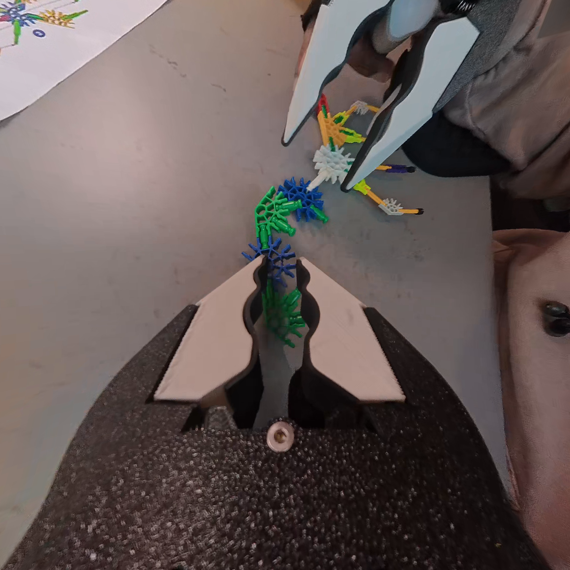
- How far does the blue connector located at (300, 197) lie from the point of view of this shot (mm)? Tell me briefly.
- Close to 185 mm.
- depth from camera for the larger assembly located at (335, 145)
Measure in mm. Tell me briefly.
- I'd say 215 mm.
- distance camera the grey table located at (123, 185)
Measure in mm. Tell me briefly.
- Approximately 154 mm.
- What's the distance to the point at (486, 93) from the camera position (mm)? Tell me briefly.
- The point at (486, 93) sits about 240 mm away.
